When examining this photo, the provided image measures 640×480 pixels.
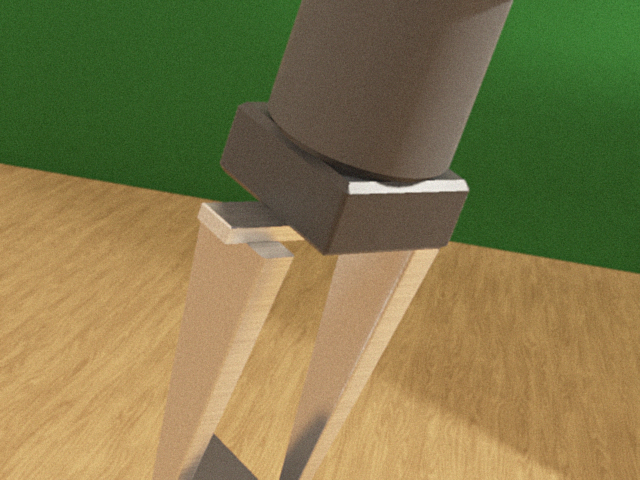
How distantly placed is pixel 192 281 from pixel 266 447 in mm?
1390

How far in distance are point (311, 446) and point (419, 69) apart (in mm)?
163

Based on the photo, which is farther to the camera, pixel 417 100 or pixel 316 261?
pixel 316 261

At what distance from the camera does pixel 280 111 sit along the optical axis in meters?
0.526

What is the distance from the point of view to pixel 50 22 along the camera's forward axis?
3393mm

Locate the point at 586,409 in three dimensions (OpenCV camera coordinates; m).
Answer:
(0.355, 0.226, 2.295)

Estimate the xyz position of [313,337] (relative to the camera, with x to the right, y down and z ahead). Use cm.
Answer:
(-0.9, 13.9, 245.0)

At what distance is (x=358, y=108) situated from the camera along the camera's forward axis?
1.670 feet

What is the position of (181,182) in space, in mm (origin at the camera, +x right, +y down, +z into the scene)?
(-275, -114, 3418)

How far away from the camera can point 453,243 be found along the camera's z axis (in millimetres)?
3364

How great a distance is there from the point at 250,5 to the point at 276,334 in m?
1.086

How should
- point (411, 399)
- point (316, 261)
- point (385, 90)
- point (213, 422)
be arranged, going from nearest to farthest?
1. point (385, 90)
2. point (213, 422)
3. point (411, 399)
4. point (316, 261)

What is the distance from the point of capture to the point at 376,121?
51.0 centimetres

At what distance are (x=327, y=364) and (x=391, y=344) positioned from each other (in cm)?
188.9

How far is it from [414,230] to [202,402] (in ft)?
0.288

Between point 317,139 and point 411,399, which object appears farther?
point 411,399

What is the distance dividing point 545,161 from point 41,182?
975mm

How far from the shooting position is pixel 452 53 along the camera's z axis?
0.505m

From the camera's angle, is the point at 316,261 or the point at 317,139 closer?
the point at 317,139

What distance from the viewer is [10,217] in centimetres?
294.9

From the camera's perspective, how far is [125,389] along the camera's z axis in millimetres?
2057

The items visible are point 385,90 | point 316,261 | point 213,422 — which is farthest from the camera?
point 316,261

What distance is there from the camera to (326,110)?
0.513 m
